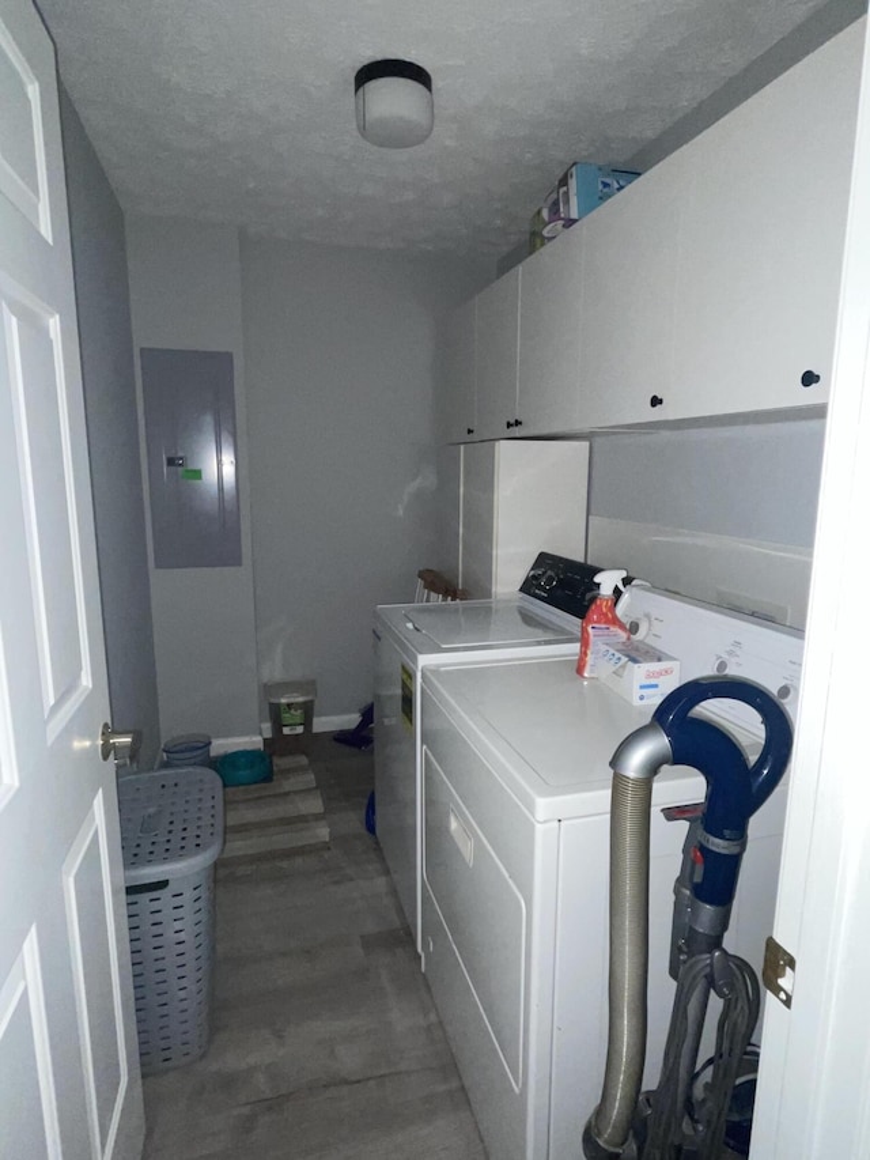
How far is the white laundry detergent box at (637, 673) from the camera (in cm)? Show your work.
Opposite edges: (601, 646), (676, 687)
Physical span ~ 19.9 cm
Apparent span = sqrt((676 - 601)**2 + (687 - 646)**2) = 85 px
Focal length ~ 640 px
Depth = focal length * physical span / apparent span = 640 * 19.9 / 85 = 149.8 cm
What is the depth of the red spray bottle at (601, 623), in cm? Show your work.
Opposite edges: (602, 571), (590, 677)
Physical span ~ 28.1 cm
Apparent span = sqrt((602 - 590)**2 + (677 - 571)**2) = 107 px
Depth = focal length * physical span / apparent span = 640 * 28.1 / 107 = 168.1 cm
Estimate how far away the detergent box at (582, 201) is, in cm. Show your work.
Opposite edges: (530, 250), (639, 172)
Physical span ~ 39.3 cm
Apparent span = sqrt((639 - 530)**2 + (250 - 172)**2) = 134 px
Depth = focal length * physical span / apparent span = 640 * 39.3 / 134 = 187.7 cm
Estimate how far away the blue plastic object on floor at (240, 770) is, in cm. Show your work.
Opposite edges: (214, 768), (273, 763)
Physical span ~ 27.5 cm
Apparent span = sqrt((273 - 214)**2 + (768 - 763)**2) = 59 px
Depth = focal length * physical span / apparent span = 640 * 27.5 / 59 = 298.3 cm
